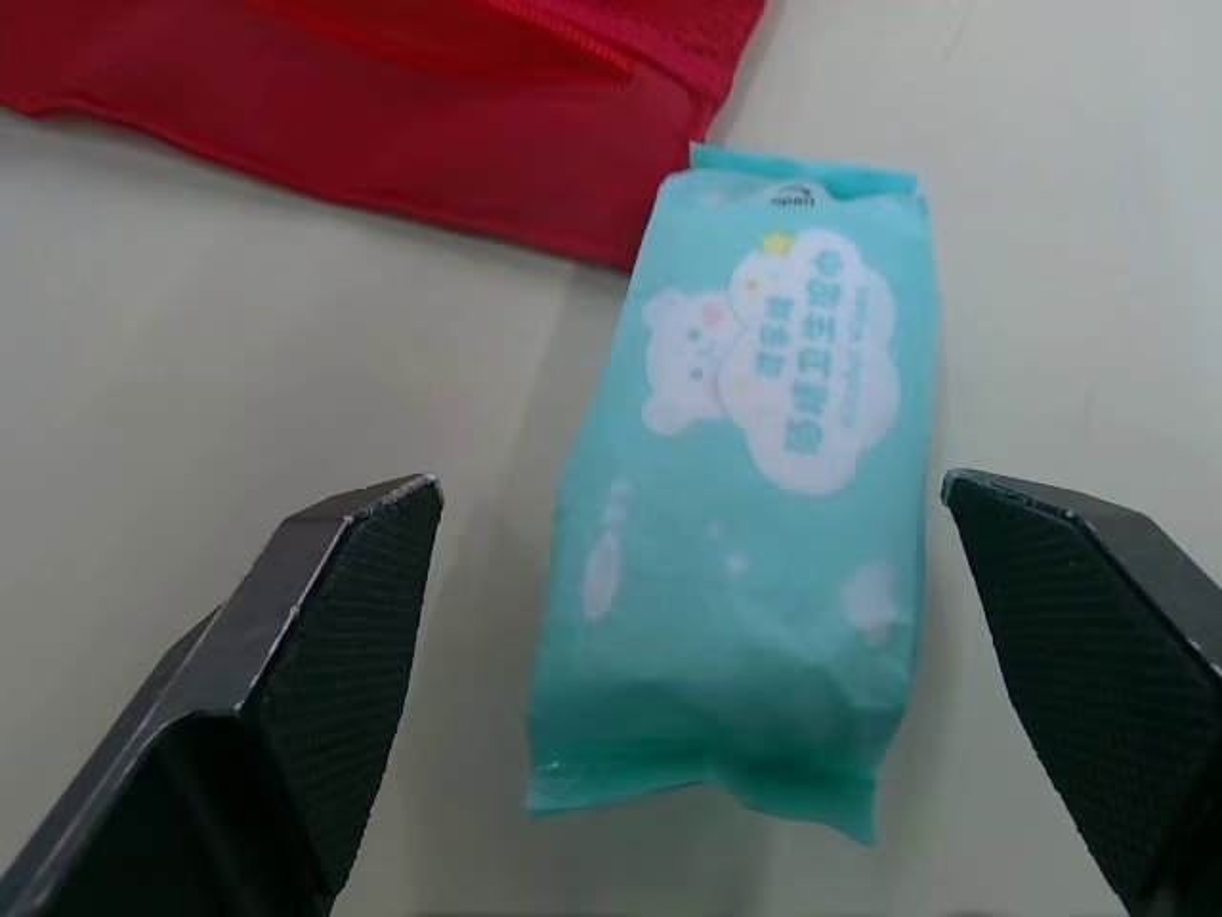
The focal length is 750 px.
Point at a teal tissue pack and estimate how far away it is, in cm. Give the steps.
Position in the image: (764, 497)
Edges: (563, 472), (924, 521)
Size in pixels = √((924 − 563)² + (521 − 472)²) = 364 px
Real size ≈ 4.8 cm
Depth = focal length × real size ÷ size in pixels = 750 × 4.8 ÷ 364 = 9.9 cm
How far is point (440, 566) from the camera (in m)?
0.108
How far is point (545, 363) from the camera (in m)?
0.129
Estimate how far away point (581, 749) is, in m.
0.086
